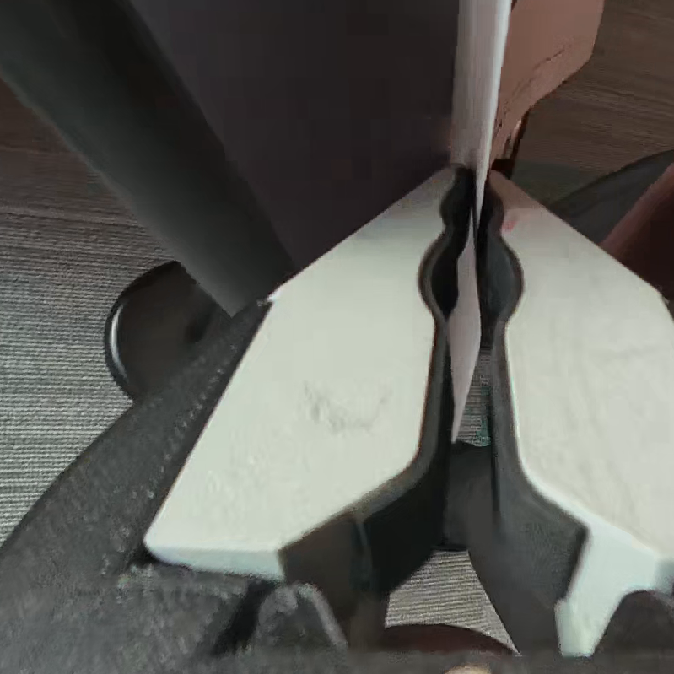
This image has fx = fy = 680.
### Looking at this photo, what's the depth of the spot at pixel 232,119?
approx. 0.117 m

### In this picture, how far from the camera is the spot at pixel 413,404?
approx. 0.081 m

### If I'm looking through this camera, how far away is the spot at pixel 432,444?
approx. 0.076 m

